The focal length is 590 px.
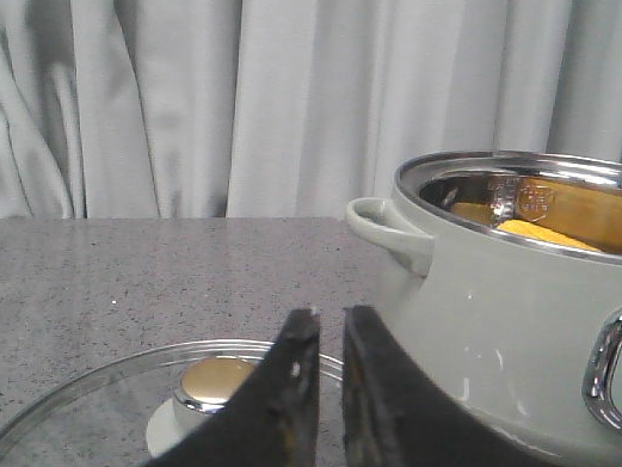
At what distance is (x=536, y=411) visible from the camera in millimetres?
307

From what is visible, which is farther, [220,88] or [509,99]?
[509,99]

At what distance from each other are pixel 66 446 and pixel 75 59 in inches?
16.20

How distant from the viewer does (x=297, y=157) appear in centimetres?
68.3

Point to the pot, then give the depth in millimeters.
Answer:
[521, 330], 299 millimeters

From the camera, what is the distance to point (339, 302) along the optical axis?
516 millimetres

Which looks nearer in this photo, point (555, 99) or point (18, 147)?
point (18, 147)

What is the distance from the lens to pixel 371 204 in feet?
1.26

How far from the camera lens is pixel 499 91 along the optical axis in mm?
706

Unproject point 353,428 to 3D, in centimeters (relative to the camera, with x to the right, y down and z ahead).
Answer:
(0.7, 3.1, 9.6)

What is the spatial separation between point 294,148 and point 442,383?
40.0cm

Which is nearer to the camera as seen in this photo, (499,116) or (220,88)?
(220,88)

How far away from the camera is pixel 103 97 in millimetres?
620

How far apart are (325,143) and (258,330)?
299 mm

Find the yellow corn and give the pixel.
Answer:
(539, 235)

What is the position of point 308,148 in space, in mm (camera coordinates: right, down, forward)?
(-3, -100, 689)

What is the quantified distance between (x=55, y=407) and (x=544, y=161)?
40.3cm

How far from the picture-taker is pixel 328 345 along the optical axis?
1.471ft

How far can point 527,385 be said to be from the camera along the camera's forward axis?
305 millimetres
